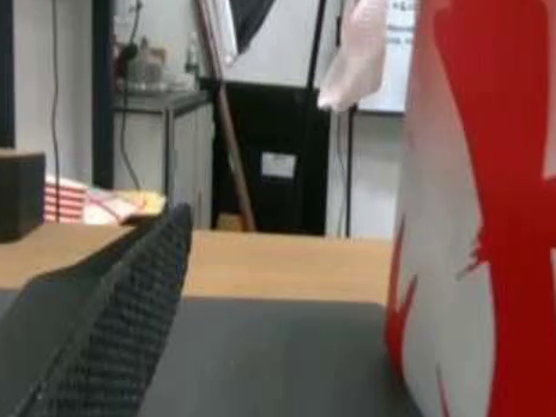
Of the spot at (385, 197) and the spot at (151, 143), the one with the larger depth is the spot at (385, 197).
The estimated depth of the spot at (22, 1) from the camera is 1.10 m.
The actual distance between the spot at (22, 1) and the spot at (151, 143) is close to 0.78 m.
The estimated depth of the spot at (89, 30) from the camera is 1.43 m.
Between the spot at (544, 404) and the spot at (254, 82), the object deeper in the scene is the spot at (254, 82).
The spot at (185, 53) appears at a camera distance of 2.65 m.
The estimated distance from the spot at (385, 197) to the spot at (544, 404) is 2.60 m.
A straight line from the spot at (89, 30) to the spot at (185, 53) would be 1.24 m long.
